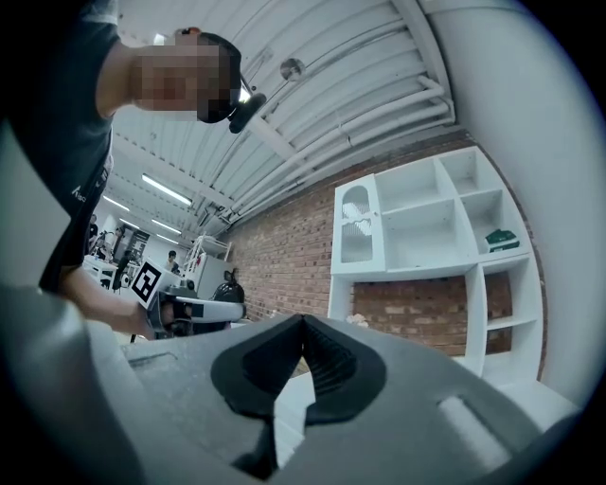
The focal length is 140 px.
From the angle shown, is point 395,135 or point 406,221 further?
point 395,135

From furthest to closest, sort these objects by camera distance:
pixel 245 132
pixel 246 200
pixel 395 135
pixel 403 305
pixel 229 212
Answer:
pixel 229 212, pixel 246 200, pixel 245 132, pixel 395 135, pixel 403 305

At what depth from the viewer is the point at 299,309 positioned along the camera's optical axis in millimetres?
1253

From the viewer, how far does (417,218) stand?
703mm

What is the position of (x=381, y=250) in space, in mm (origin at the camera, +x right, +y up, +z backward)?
(383, -49, -662)

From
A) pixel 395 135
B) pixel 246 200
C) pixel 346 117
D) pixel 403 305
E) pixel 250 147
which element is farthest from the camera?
pixel 246 200

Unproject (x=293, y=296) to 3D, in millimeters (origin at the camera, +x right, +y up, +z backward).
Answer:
(-111, -561, -1369)

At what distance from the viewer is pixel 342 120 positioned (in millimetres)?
1167

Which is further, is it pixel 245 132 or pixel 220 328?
pixel 245 132

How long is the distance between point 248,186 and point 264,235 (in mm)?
1206

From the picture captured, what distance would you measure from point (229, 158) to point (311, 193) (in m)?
1.589

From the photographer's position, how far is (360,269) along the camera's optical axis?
70.1cm

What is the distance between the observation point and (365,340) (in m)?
0.065

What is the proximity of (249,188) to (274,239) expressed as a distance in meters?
1.453

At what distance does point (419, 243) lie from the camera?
29.30 inches

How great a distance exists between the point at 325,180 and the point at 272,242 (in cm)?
111.8

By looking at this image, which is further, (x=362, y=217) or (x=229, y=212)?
(x=229, y=212)

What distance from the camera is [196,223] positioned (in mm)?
4366

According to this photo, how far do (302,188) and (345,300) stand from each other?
1.670 metres

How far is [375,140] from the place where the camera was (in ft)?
3.937

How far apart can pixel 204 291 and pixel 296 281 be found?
5.479 ft

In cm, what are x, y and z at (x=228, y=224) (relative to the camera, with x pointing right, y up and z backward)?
(-194.9, 43.3, -342.9)

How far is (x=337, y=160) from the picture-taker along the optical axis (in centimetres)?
151.2
